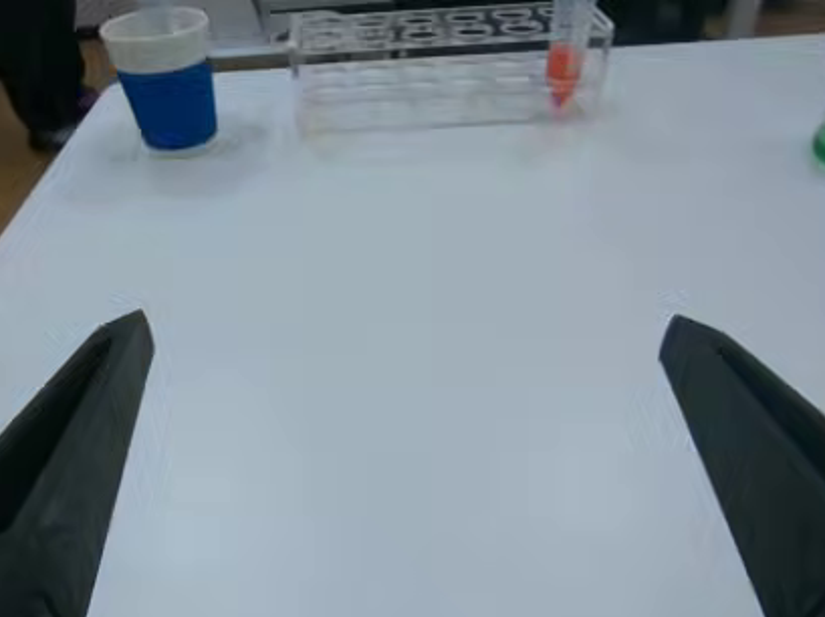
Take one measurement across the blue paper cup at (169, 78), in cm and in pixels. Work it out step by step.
Actual size ≈ 6.3 cm
Edges: (122, 83), (210, 75)
Size in pixels = √((210 − 122)² + (83 − 75)²) = 88 px
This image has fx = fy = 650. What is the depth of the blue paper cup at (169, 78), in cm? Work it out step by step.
Distance = focal length × actual size / size in pixels = 650 × 6.3 / 88 = 46.5 cm
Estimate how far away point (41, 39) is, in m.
1.992
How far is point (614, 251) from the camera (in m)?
0.385
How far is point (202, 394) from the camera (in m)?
0.318
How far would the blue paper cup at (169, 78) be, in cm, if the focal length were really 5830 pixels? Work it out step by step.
Distance = focal length × actual size / size in pixels = 5830 × 6.3 / 88 = 417.4 cm
